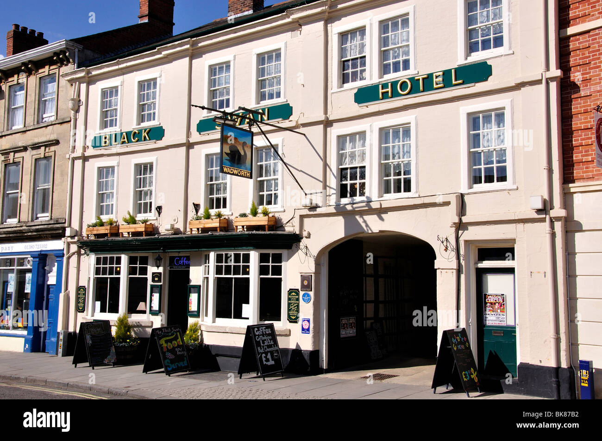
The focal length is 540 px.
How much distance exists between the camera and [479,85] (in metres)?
11.9

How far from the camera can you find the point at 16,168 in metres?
20.9

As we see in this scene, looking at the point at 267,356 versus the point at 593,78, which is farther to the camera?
the point at 267,356

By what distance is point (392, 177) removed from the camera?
13023mm

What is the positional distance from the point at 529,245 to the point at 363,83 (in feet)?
18.6

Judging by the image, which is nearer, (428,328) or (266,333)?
(266,333)

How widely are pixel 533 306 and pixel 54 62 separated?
1808 centimetres

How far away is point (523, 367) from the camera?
10.6 m

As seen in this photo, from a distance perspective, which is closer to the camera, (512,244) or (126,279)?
(512,244)

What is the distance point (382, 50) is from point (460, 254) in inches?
214

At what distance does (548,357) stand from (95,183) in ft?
47.9

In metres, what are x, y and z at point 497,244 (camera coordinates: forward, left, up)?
(11.42, -4.11, -0.50)

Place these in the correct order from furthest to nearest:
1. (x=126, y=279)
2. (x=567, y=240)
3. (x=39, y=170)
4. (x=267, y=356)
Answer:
(x=39, y=170) > (x=126, y=279) > (x=267, y=356) > (x=567, y=240)

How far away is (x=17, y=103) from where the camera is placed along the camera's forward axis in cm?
2116

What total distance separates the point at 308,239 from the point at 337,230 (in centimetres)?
85

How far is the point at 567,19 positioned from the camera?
11.1 m

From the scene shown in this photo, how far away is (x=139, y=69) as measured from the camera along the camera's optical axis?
58.6 ft

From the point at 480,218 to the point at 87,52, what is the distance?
15.6 metres

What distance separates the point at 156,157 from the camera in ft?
55.9

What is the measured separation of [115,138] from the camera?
710 inches

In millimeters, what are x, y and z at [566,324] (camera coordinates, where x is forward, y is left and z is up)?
(10297, -5012, -1961)

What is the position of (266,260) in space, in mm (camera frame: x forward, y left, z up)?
(14508, 931, -1061)

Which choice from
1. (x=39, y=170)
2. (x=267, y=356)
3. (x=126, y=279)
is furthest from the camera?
(x=39, y=170)
